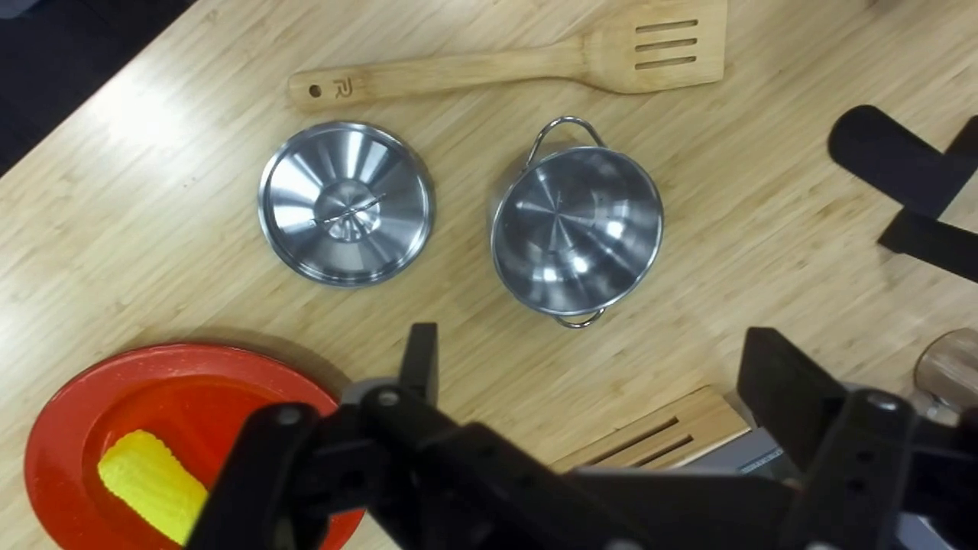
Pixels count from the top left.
> If this photo were rotated 180 degrees, which side would the metal lid be on, left or right?
right
> Suppose I mirror this picture across its horizontal axis. Would the metal lid then appear on the left or right?
left
